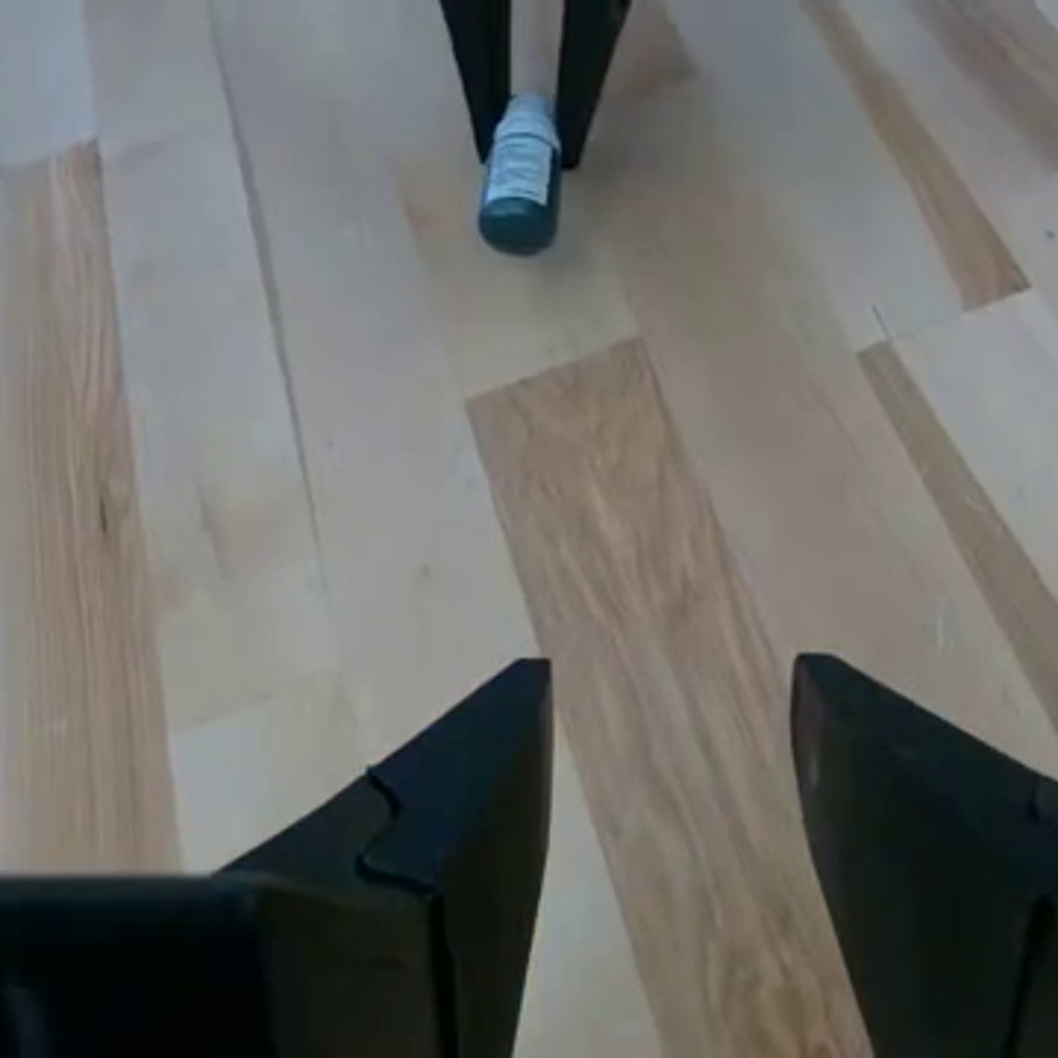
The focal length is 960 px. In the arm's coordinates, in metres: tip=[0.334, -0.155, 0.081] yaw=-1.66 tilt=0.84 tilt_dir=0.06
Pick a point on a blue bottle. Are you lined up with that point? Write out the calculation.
Blue bottle: pixel (521, 177)
Going straight down, the gripper lands at: (717, 839)
Error right in the picture: about -0.034 m
Error up in the picture: about 0.145 m
Picture right, in the arm's axes = (cos(yaw), sin(yaw)) = (cos(-1.66), sin(-1.66)) = (-0.089, -0.996)
Picture up, in the arm's axes = (-sin(yaw), cos(yaw)) = (0.996, -0.089)
Move = error right * picture right + error up * picture up = -0.034 * (-0.089, -0.996) + 0.145 * (0.996, -0.089) = (0.147, 0.021) m
New position = tip + move = (0.334, -0.155) + (0.147, 0.021) = (0.481, -0.134) m
Length of the move = sqrt(0.147^2 + 0.021^2) = 0.148 m
Lined up (within 0.02 m)? 0.148 >= 0.02, so no
